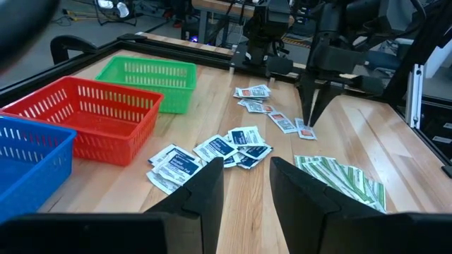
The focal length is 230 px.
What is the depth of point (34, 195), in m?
0.21
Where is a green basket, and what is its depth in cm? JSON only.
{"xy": [164, 77], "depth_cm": 45.8}
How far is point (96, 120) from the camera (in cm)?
35.2
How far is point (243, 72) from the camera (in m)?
0.60
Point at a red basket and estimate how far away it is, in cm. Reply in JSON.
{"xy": [109, 111], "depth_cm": 35.6}
